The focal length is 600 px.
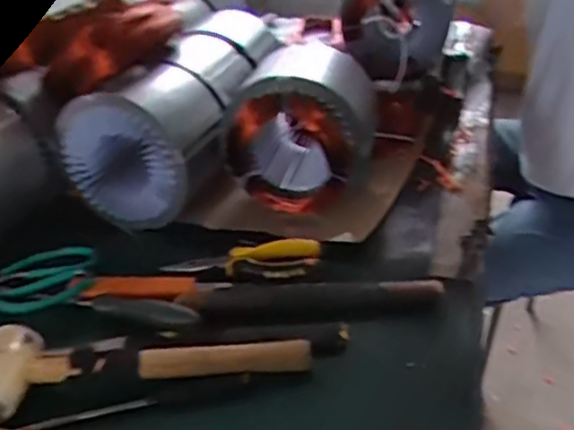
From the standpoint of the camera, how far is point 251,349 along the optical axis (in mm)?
470

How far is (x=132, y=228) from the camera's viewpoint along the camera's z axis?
68.5 cm

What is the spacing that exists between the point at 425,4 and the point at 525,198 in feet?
1.99

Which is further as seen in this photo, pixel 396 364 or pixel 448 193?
pixel 448 193

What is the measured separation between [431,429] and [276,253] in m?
0.21

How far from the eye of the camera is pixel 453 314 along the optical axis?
52.8cm

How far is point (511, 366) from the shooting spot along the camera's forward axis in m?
1.58

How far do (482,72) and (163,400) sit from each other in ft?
2.87

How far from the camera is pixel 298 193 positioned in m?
0.67

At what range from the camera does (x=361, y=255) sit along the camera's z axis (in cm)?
60.3

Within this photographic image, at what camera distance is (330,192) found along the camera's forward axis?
0.65 metres

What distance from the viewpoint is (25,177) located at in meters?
0.67

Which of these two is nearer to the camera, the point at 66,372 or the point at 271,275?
the point at 66,372

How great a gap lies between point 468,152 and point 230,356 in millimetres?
486

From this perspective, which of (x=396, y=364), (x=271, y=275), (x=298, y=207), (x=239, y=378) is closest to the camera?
(x=239, y=378)

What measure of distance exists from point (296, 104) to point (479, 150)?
0.33 meters

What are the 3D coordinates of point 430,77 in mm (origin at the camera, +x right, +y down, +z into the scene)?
(222, -214, 934)

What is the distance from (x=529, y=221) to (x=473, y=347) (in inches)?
25.58

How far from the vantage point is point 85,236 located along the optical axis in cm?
68.6

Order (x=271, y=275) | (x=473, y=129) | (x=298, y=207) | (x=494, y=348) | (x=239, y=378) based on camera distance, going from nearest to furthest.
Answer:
1. (x=239, y=378)
2. (x=271, y=275)
3. (x=298, y=207)
4. (x=473, y=129)
5. (x=494, y=348)

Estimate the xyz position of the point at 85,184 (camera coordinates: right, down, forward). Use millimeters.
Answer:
(-226, -35, 674)

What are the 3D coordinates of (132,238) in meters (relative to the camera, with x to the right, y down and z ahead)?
(-0.176, 0.027, 0.682)

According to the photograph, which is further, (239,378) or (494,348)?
(494,348)
